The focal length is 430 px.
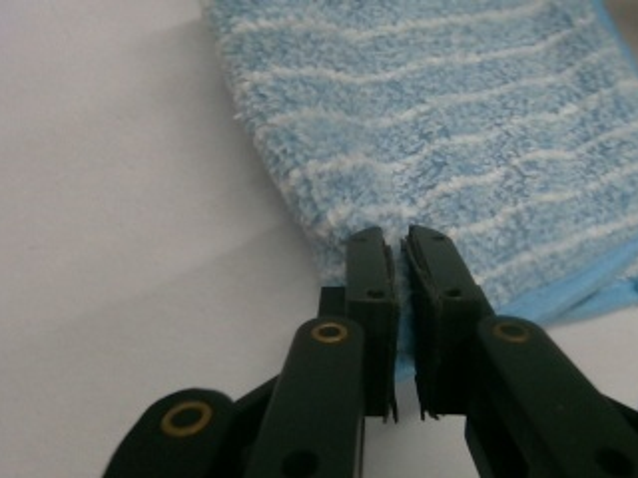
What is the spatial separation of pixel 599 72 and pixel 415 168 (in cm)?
9.6

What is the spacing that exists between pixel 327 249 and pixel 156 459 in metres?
0.06

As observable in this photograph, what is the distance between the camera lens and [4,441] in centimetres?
10.2

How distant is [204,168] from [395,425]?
0.304 ft

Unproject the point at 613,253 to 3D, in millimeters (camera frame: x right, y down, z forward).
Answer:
(93, 5, 130)

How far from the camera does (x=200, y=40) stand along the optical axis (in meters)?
0.15

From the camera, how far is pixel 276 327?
11.9 cm

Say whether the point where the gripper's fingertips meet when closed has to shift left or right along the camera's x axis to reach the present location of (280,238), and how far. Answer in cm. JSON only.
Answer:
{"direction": "left", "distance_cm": 2.9}

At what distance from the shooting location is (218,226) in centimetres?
12.9

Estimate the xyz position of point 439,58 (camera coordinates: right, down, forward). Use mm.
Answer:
(43, -64, 149)

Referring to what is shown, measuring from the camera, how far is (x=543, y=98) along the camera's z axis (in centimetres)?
15.2

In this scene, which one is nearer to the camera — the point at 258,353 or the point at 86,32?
the point at 258,353

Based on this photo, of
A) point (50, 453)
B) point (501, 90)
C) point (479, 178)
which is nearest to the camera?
point (50, 453)

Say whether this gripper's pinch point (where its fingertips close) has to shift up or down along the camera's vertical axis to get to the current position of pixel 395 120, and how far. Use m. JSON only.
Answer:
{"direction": "up", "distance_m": 0.044}

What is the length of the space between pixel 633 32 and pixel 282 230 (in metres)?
0.19

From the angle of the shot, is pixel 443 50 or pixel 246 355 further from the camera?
pixel 443 50

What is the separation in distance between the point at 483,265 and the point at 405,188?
2.9 centimetres

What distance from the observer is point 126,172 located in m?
0.13

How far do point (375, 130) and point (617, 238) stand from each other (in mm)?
86

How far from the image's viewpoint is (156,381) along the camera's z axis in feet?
0.36

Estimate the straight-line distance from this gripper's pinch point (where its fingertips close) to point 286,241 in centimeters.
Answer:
3.3

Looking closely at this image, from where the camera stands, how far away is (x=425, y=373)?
0.08 m

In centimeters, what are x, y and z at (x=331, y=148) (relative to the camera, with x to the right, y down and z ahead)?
(0.3, -2.3, 10.9)

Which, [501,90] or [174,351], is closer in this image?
[174,351]

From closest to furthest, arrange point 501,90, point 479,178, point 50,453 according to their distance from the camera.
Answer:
point 50,453 < point 479,178 < point 501,90

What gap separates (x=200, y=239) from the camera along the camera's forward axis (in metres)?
0.13

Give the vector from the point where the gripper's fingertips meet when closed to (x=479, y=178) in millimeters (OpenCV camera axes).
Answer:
(30, -26, 13)
